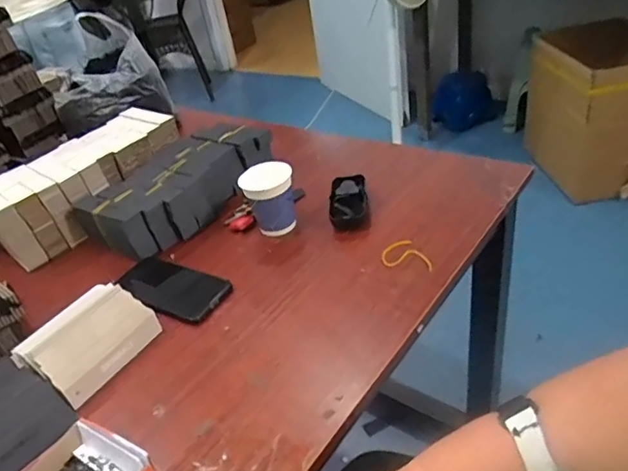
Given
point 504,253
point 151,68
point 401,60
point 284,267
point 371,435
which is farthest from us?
point 401,60

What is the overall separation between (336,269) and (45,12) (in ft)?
5.064

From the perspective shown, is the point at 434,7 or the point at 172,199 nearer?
the point at 172,199

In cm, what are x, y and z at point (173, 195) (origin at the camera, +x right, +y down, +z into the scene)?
(-20.2, -5.7, 74.8)

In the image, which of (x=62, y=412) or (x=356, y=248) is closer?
(x=62, y=412)

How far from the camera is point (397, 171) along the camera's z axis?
81.4 cm

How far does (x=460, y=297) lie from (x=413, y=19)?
132.3 centimetres

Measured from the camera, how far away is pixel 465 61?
2.600 meters

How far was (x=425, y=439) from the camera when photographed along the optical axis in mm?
1261

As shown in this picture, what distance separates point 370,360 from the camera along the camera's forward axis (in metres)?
0.551

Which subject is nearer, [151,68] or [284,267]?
[284,267]

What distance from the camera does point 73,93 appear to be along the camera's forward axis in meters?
0.975

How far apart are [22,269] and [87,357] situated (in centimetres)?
30.3

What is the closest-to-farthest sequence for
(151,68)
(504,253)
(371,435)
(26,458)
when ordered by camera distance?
(26,458) < (504,253) < (151,68) < (371,435)

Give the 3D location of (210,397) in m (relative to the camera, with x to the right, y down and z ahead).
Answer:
(-0.107, 0.168, 0.537)

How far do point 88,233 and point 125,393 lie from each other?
34.5 centimetres

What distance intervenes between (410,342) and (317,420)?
14.2 centimetres

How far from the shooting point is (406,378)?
1.442 metres

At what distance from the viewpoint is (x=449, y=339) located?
53.12 inches

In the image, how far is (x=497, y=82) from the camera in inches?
98.04

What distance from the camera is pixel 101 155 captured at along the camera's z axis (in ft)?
2.698

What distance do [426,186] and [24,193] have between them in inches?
23.20

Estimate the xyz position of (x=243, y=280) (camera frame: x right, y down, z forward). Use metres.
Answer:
(-0.094, 0.061, 0.690)
